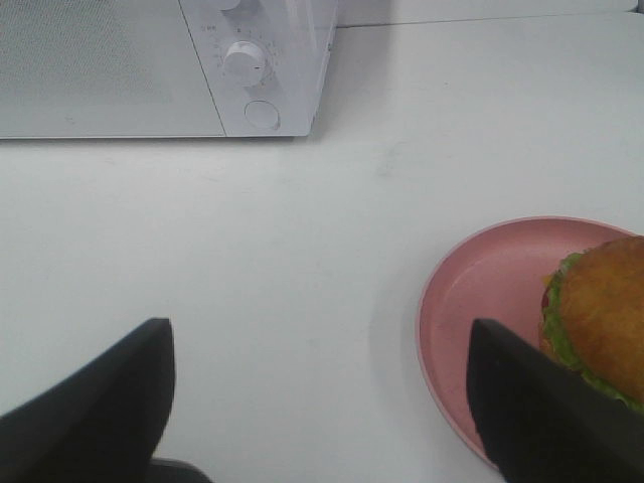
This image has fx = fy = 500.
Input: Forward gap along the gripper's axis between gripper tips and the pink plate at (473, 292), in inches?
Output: Approximately 9.5 inches.
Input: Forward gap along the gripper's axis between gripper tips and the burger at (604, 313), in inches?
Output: Approximately 5.4 inches.
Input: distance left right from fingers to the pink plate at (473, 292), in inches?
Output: Right: 4.8 inches.
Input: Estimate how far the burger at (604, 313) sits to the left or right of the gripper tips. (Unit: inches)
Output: Right: 6.2 inches.
